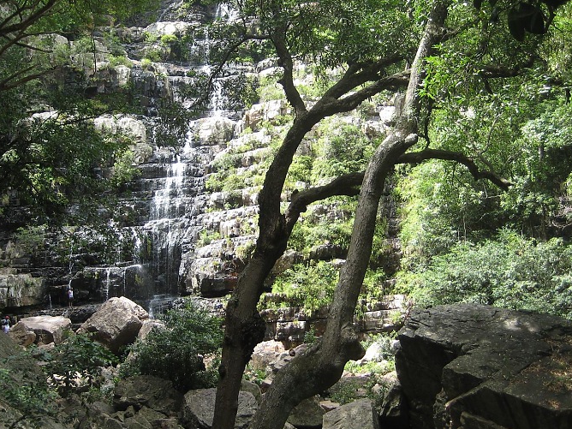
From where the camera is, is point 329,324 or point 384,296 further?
point 384,296

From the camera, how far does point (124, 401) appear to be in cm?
664

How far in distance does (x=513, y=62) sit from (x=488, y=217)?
7.66 meters

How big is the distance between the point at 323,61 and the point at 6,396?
5.74 metres

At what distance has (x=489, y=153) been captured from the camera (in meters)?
9.43

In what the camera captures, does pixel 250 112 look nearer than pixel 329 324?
No

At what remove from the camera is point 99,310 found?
40.2ft

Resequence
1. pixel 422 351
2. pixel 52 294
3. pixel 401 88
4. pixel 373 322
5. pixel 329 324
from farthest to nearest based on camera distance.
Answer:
pixel 52 294
pixel 373 322
pixel 401 88
pixel 422 351
pixel 329 324

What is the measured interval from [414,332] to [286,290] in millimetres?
8156

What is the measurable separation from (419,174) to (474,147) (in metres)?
8.55

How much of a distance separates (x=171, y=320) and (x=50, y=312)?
31.0 ft

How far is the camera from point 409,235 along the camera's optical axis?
14.6m

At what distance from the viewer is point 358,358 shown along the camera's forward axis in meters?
4.65

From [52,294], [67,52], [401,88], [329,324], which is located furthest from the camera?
[67,52]

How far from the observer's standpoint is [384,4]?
7.33m

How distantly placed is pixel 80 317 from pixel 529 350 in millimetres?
13956

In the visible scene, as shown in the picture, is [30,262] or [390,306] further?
[30,262]

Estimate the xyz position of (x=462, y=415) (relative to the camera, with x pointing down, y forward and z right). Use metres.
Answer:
(2.12, 5.18, 1.86)

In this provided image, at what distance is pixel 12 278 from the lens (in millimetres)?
15540

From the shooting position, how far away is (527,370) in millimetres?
5186

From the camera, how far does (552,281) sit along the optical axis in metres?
9.70

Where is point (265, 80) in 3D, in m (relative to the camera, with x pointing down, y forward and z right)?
(-6.18, 22.27, -0.98)

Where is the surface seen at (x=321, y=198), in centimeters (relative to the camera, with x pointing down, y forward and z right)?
(-20, 605, 44)
